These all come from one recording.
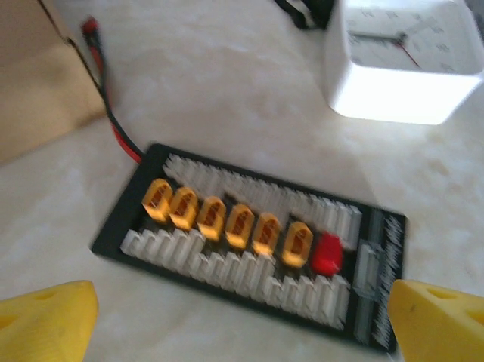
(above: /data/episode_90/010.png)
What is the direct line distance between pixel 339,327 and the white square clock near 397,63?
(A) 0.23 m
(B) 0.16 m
B
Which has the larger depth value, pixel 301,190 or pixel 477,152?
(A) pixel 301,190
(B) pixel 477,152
B
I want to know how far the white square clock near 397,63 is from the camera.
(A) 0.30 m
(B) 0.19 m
B
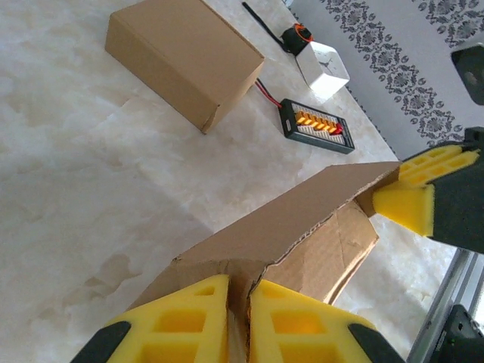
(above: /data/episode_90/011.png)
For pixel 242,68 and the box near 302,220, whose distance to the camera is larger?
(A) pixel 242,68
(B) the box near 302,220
A
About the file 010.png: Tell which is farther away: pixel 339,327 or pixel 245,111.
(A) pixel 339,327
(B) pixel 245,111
B
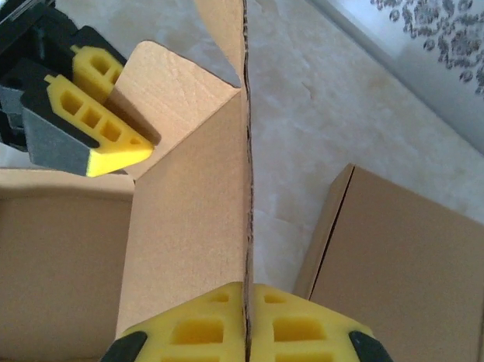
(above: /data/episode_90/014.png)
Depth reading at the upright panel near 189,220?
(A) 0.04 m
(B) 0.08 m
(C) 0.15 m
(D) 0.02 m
C
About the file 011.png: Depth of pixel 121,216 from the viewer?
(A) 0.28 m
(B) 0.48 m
A
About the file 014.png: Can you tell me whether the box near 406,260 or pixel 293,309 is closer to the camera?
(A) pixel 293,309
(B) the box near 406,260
A
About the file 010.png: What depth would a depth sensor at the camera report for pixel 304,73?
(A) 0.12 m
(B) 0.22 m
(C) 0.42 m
B
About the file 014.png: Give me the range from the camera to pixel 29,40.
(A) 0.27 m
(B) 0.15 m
B
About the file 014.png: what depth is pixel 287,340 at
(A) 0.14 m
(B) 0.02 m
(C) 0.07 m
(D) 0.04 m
C
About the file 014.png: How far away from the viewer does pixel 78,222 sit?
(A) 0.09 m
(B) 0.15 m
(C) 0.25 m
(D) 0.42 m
C
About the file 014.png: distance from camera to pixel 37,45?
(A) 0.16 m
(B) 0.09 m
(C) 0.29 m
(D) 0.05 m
A
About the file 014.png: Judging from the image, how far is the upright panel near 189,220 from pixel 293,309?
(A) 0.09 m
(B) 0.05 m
A
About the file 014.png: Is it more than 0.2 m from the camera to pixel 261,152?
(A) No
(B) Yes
B
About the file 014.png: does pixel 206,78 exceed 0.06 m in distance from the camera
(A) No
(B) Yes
B
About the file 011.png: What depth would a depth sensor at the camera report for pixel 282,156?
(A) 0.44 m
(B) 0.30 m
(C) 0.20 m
A
